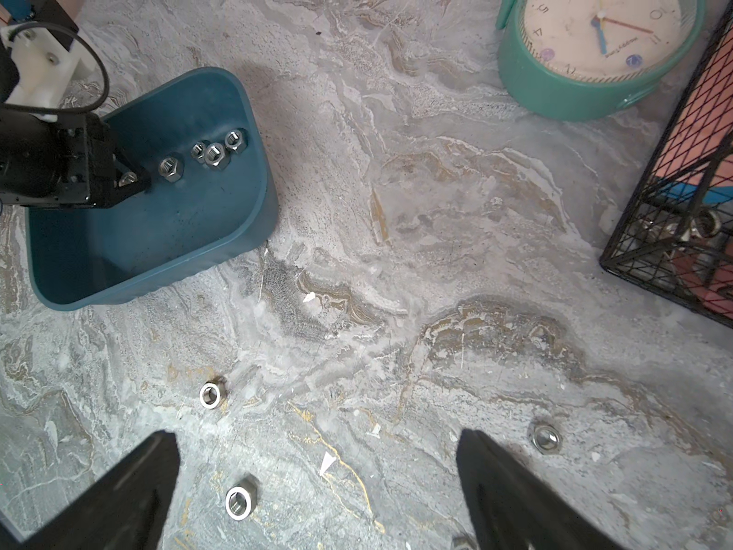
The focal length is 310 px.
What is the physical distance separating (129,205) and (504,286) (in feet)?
1.299

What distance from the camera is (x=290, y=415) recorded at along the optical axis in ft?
0.887

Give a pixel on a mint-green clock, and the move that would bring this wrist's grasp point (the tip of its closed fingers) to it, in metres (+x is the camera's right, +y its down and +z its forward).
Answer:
(588, 70), offset (0.183, -0.197, 0.171)

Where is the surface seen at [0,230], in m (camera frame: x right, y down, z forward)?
(-0.473, -0.053, 0.327)

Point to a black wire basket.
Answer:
(707, 190)

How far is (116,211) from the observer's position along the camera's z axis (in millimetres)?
314

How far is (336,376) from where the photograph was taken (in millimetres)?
274

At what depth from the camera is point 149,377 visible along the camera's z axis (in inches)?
11.19

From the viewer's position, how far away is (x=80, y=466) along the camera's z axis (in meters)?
0.273

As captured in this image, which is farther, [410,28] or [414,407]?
[410,28]

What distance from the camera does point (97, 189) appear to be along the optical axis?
0.689ft

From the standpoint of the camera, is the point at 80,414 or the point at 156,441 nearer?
the point at 156,441

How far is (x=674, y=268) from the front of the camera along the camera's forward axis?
0.874 feet

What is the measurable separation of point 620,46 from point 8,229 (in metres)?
0.666

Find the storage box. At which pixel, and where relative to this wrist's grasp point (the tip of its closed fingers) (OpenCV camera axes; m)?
(265, 200), offset (-0.071, -0.107, 0.149)

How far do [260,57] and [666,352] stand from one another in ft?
1.481

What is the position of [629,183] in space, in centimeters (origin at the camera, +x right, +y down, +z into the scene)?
(21.0, -7.0, 28.7)

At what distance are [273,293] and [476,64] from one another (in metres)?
0.285

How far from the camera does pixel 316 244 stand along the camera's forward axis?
0.295 metres

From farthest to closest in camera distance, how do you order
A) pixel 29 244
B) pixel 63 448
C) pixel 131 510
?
1. pixel 63 448
2. pixel 29 244
3. pixel 131 510

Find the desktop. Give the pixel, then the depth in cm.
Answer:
(420,237), 29.0 cm
